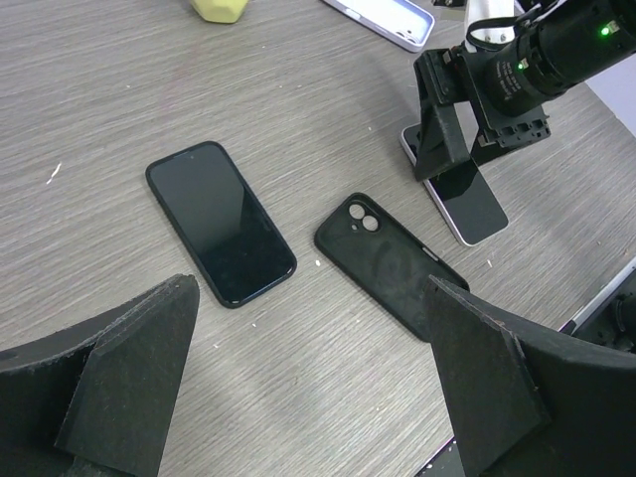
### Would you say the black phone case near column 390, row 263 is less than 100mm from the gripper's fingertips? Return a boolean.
False

